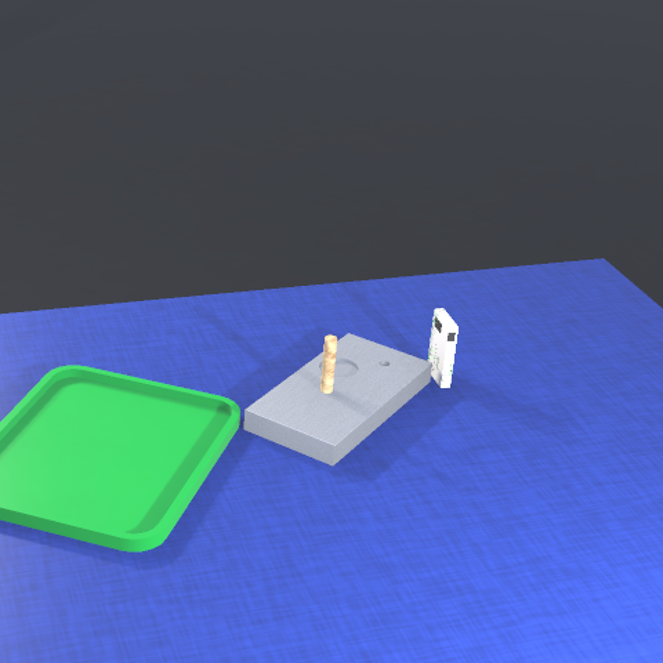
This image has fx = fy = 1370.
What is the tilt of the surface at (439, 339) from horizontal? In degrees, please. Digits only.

89

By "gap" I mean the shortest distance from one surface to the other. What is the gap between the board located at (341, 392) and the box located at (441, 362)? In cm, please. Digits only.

0.5

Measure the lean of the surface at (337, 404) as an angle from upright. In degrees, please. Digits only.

90

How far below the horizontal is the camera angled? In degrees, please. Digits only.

28

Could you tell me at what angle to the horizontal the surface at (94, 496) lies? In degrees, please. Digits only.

0

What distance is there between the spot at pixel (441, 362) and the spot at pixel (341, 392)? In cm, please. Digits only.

10.3

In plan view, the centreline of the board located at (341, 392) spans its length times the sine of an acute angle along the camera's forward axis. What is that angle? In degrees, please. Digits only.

59

